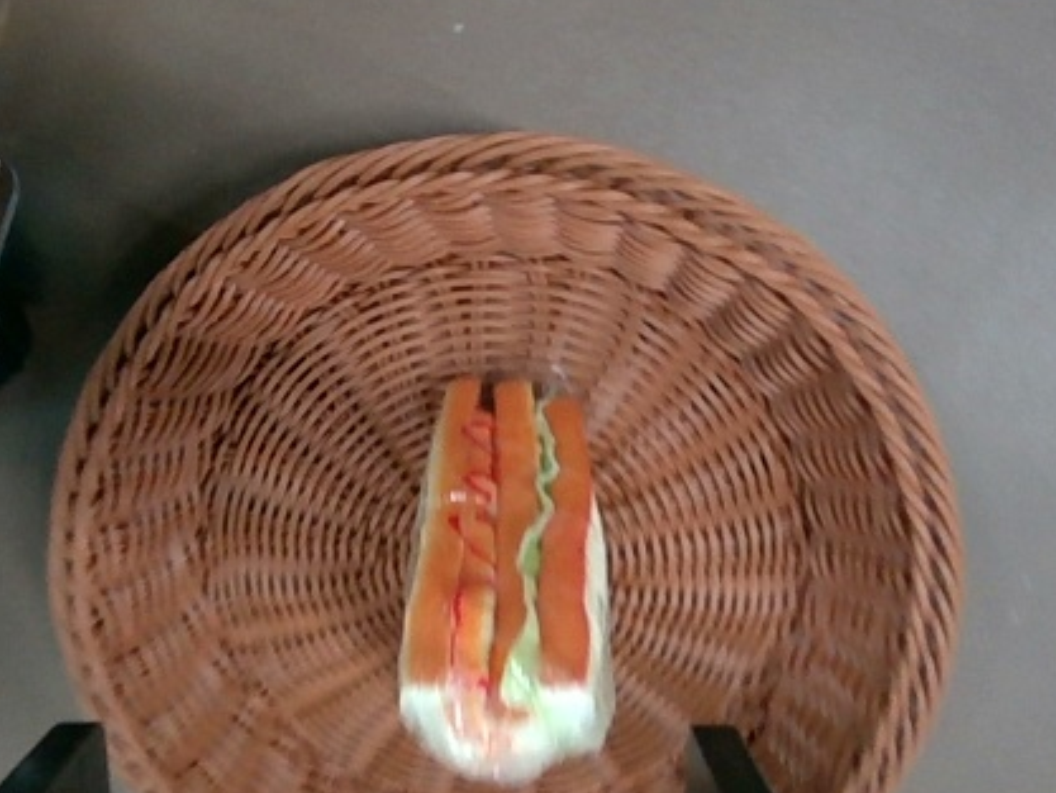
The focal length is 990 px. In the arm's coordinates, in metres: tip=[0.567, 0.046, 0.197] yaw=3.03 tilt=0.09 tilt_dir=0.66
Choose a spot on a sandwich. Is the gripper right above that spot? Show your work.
Sandwich: pixel (510, 568)
Spot straight below the gripper: (456, 525)
Offset right in the picture ≈ 0.015 m
Offset up in the picture ≈ -0.008 m
Picture right, in the arm's axes = (cos(yaw), sin(yaw)) = (cos(3.03), sin(3.03)) = (-0.994, 0.111)
Picture up, in the arm's axes = (-sin(yaw), cos(yaw)) = (-0.111, -0.994)
Move = offset right * picture right + offset up * picture up = 0.015 * (-0.994, 0.111) + (-0.008) * (-0.111, -0.994) = (-0.014, 0.010) m
Target = tip + move = (0.567, 0.046) + (-0.014, 0.010) = (0.553, 0.056) m
Length of the move = sqrt((-0.014)^2 + 0.010^2) = 0.017 m
Lined up (within 0.02 m)? 0.017 < 0.02, so yes
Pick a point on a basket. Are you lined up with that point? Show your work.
Basket: pixel (246, 464)
Spot straight below the gripper: (456, 525)
Offset right in the picture ≈ -0.082 m
Offset up in the picture ≈ -0.004 m
Picture right, in the arm's axes = (cos(yaw), sin(yaw)) = (cos(3.03), sin(3.03)) = (-0.994, 0.111)
Picture up, in the arm's axes = (-sin(yaw), cos(yaw)) = (-0.111, -0.994)
Move = offset right * picture right + offset up * picture up = -0.082 * (-0.994, 0.111) + (-0.004) * (-0.111, -0.994) = (0.082, -0.005) m
Target = tip + move = (0.567, 0.046) + (0.082, -0.005) = (0.649, 0.041) m
Length of the move = sqrt(0.082^2 + (-0.005)^2) = 0.082 m
Lined up (within 0.02 m)? 0.082 >= 0.02, so no
